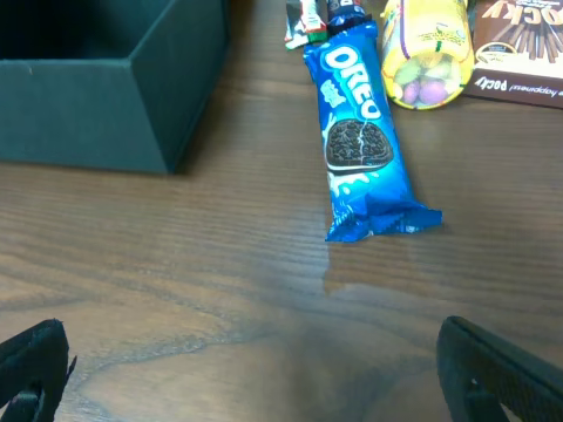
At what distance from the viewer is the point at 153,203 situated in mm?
249

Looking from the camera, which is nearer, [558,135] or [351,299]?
[351,299]

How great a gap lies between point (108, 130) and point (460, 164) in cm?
22.1

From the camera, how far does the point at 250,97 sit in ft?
0.993

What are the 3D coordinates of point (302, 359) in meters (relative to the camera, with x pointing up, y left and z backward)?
(-0.074, -0.010, -0.190)

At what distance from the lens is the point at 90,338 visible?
20.0cm

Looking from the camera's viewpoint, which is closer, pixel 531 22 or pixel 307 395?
pixel 307 395

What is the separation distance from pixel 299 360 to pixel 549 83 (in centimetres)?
23.8

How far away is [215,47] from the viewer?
29.9 centimetres

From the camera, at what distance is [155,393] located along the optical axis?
18.4cm

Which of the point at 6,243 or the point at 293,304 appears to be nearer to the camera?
the point at 293,304

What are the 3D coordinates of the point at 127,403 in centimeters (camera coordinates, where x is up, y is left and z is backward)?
(-9.6, 7.6, -18.1)

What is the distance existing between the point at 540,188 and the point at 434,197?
0.062 meters

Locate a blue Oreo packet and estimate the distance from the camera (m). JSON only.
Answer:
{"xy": [361, 141], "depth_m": 0.215}

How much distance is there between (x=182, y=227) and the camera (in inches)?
9.33

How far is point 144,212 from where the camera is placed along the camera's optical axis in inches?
9.65

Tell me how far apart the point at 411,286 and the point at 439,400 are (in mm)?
55

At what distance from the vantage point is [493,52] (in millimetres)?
269
